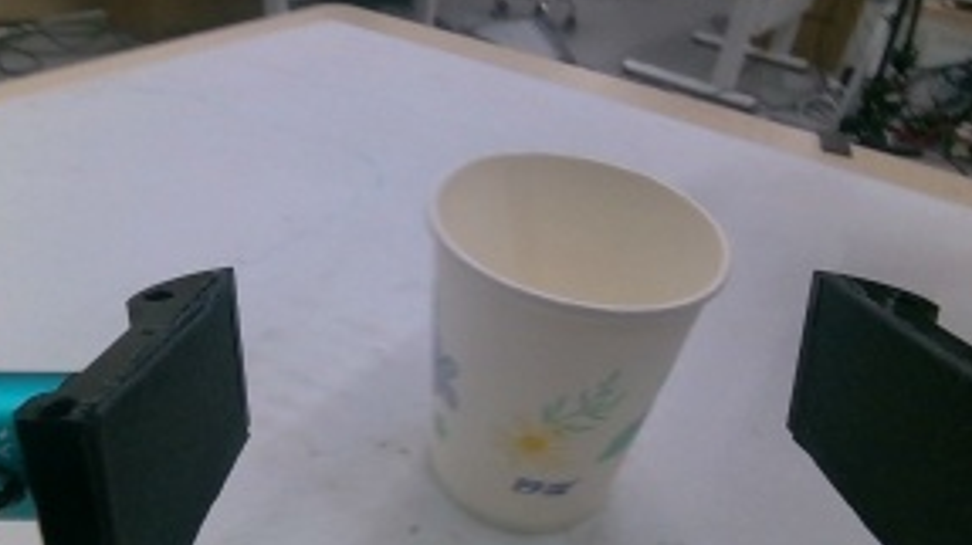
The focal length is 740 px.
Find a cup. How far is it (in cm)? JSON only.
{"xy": [580, 255], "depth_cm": 20.3}
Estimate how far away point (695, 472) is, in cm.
22.1
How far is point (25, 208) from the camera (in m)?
0.298
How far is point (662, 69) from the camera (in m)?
2.775
